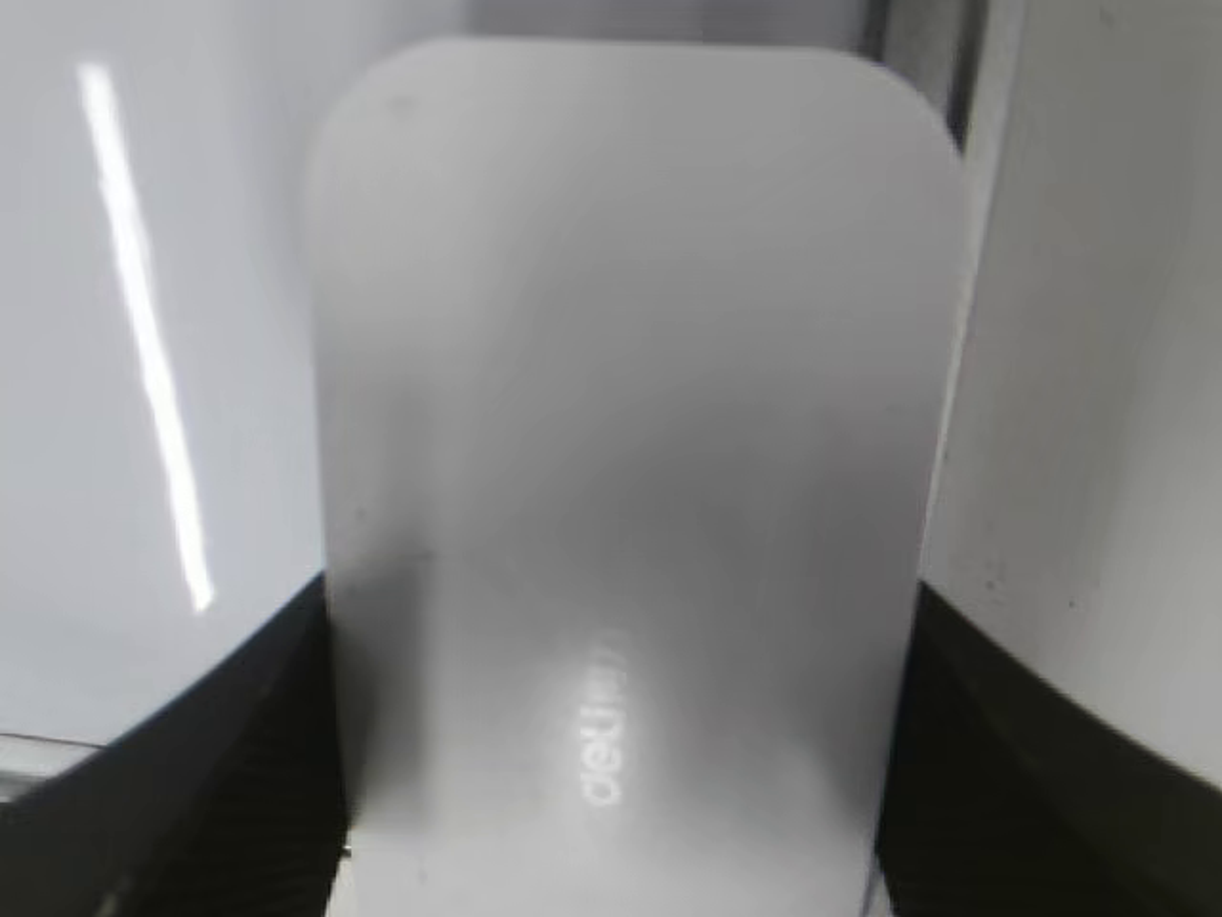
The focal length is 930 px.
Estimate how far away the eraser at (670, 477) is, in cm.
9.1
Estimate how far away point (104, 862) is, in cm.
6.2
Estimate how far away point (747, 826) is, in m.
0.10
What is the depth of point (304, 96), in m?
0.13
